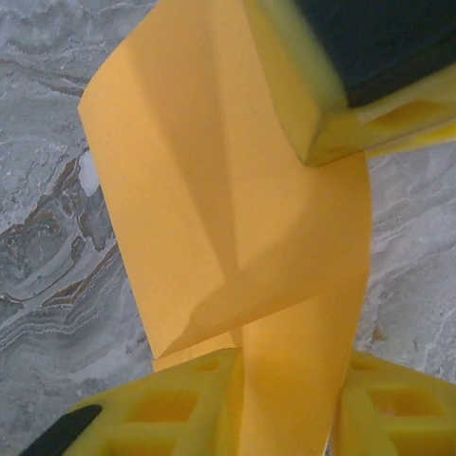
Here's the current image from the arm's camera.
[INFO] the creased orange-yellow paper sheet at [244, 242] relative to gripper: 0.01 m to the left / 0.02 m up / 0.02 m forward
